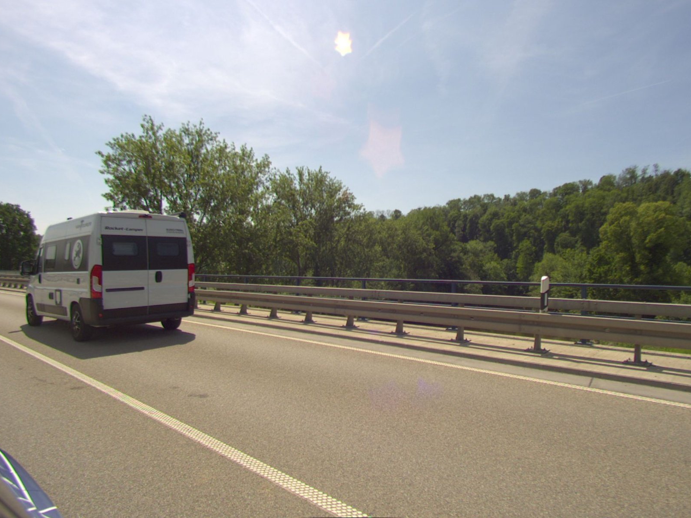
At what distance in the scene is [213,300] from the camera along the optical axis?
8.13 meters

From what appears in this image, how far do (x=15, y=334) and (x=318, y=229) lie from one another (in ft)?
195

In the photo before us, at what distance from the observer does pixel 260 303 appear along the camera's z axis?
10924 millimetres

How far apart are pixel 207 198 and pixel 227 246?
36.6 metres

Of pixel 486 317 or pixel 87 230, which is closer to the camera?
pixel 486 317

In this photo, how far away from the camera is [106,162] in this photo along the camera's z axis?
40.9 meters

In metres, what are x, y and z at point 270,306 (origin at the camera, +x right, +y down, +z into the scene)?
(-1.87, 1.14, 10.70)

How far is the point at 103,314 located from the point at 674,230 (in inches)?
3716

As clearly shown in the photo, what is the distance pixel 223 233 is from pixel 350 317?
3.16 meters

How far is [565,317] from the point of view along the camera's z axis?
20.0ft

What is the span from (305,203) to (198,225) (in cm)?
6213

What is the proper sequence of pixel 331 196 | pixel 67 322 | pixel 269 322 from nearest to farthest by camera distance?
pixel 67 322, pixel 269 322, pixel 331 196

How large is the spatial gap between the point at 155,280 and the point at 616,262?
289 feet

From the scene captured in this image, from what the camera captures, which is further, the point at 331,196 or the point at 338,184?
the point at 338,184

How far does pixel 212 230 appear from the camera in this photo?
26.9 feet

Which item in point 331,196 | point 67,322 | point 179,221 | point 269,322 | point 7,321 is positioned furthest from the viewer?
point 331,196

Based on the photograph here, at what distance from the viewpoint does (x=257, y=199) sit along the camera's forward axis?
45.6m

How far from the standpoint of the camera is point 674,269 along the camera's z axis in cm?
7332

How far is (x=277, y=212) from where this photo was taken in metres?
47.8

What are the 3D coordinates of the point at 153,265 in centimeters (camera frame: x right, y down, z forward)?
(-323, 11, 734)

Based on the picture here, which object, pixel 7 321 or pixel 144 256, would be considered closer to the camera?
pixel 144 256

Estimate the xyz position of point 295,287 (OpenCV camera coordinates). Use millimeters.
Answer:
(-1392, 759, 11988)

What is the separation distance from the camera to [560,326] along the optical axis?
6231 mm
